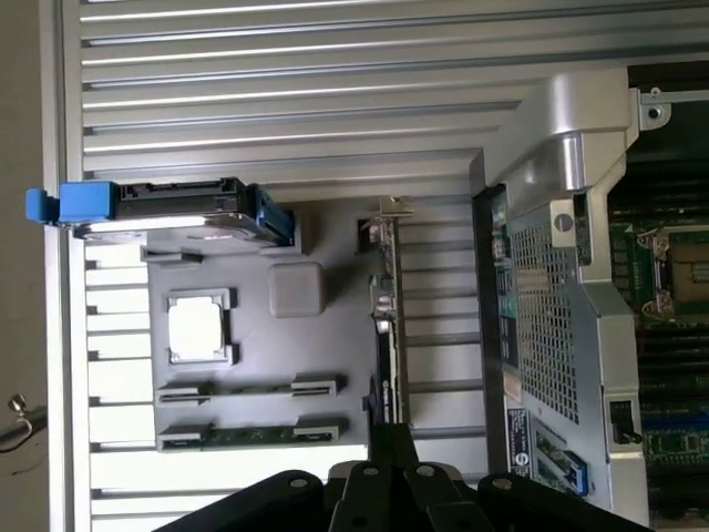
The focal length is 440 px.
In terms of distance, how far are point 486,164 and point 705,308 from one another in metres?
0.22

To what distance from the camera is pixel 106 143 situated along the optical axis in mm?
387

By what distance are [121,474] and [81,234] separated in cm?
24.3

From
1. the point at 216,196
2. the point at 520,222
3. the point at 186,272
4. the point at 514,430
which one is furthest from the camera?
the point at 186,272

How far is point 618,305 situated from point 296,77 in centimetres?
31.7

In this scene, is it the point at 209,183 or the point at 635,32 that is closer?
the point at 209,183

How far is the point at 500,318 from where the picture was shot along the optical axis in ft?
1.16

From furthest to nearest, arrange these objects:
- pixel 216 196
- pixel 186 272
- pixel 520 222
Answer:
1. pixel 186 272
2. pixel 520 222
3. pixel 216 196

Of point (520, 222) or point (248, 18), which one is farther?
point (248, 18)

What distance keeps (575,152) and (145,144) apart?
34.7cm

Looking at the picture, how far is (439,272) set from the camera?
37.5cm

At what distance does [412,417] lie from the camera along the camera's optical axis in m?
0.37

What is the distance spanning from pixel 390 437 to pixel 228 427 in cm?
27.3

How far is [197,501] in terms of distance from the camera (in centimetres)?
37.0

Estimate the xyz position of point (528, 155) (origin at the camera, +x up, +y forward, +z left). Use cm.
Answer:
(6.5, 24.6, -9.9)

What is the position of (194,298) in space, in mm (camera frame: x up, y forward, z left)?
(-23, 364, 133)

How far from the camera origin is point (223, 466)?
0.37 meters

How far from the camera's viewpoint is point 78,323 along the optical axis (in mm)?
381

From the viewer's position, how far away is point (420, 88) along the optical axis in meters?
0.38

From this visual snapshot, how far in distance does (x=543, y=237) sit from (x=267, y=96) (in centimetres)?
26.6

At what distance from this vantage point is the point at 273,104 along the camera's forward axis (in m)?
0.39

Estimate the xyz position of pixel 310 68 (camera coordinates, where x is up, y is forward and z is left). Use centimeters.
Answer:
(18.1, 38.8, 3.8)

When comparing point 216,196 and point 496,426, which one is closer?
point 216,196
